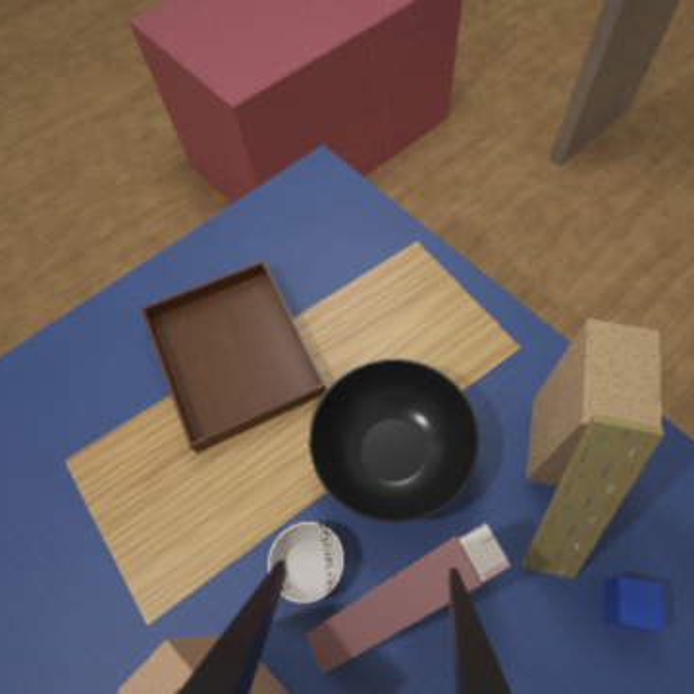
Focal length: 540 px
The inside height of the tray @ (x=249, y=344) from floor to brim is 24 millimetres.
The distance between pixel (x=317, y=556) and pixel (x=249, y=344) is 290 millimetres.
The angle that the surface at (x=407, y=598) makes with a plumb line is 42 degrees.
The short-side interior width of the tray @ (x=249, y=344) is 168 millimetres.
